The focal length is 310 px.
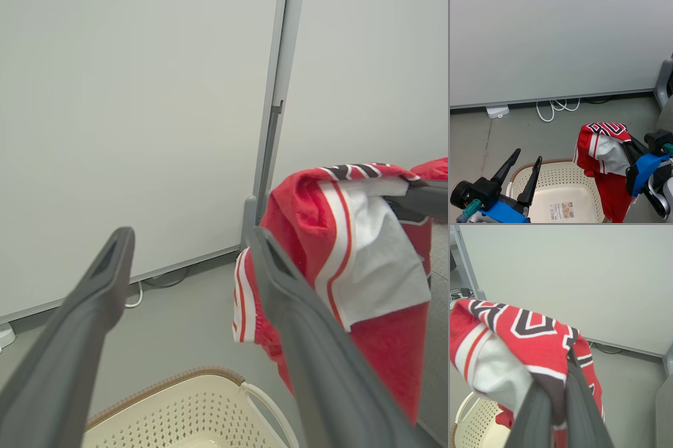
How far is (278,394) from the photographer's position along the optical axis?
24.46 inches

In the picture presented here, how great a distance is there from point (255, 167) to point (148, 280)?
452 millimetres

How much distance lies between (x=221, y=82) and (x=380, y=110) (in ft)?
2.11

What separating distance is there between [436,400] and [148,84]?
2.332 ft

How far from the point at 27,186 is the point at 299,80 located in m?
0.70

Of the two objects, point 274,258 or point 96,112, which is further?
point 96,112

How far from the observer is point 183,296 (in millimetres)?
851

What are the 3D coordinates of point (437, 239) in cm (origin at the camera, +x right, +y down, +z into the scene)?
(33.0, 2.5, 48.8)

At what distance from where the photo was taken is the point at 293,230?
0.18 m

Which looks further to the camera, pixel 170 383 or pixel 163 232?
pixel 163 232

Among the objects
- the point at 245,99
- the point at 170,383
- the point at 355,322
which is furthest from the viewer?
the point at 245,99

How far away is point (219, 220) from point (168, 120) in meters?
0.32

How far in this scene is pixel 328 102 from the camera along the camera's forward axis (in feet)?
2.94

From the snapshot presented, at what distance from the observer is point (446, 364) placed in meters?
0.42

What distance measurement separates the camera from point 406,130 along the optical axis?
1.19m

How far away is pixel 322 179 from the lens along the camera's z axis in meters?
0.18

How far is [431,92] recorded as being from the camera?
1.16 metres

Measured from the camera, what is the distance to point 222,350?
0.70 metres

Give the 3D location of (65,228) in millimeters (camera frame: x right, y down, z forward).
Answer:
(-339, 9, 623)

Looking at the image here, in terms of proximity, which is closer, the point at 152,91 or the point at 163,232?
the point at 152,91

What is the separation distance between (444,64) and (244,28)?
3.011 feet

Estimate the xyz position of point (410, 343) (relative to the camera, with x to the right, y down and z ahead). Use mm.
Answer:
(132, 85, 223)

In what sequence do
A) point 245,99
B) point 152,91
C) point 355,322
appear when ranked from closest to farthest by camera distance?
point 355,322, point 152,91, point 245,99
